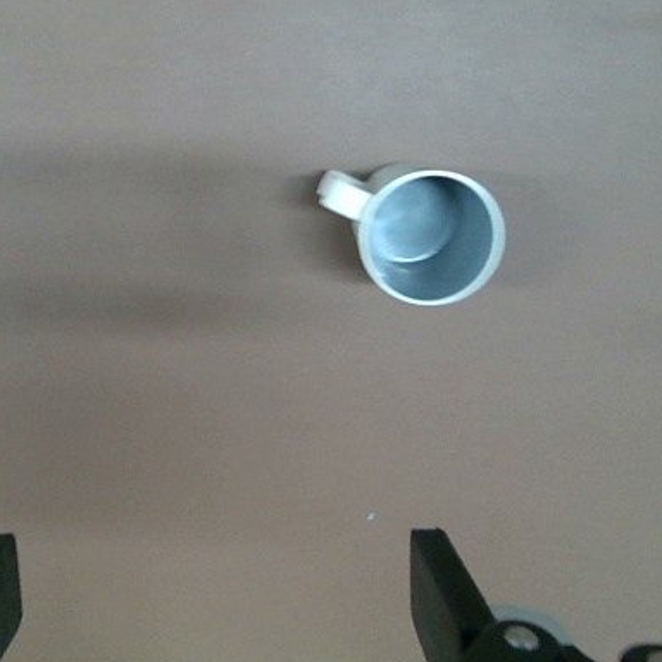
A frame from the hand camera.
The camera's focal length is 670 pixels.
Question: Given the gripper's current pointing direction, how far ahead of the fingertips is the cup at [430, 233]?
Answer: 330 millimeters

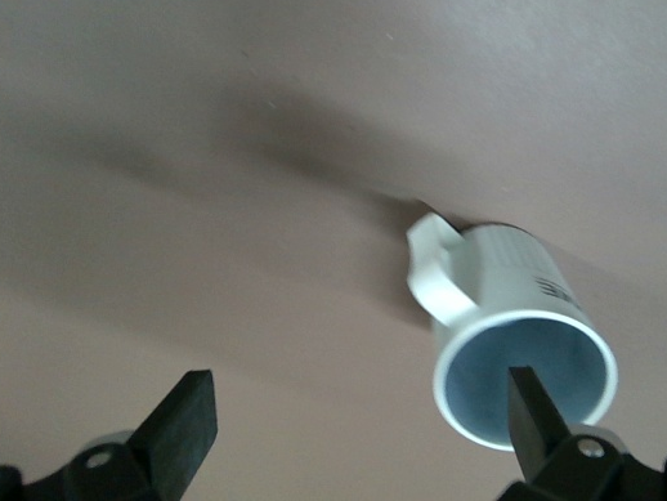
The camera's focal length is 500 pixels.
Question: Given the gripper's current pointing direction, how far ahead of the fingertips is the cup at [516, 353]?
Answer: 124 millimeters

